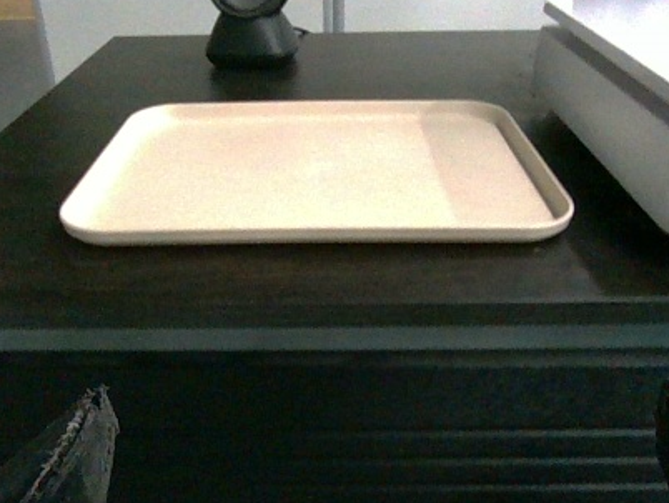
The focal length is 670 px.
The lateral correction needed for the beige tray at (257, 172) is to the left.
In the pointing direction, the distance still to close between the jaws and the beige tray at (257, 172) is 36.7 cm.
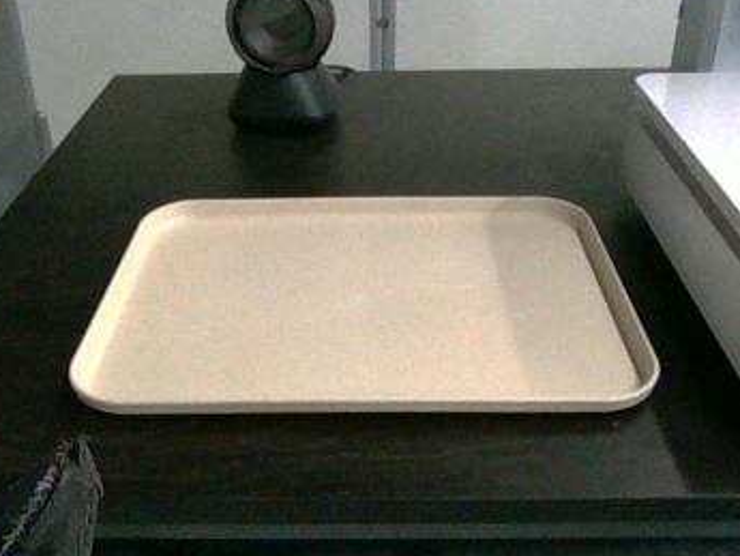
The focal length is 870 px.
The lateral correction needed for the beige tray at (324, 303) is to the left.
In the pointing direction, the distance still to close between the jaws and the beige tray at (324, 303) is 36.1 cm.
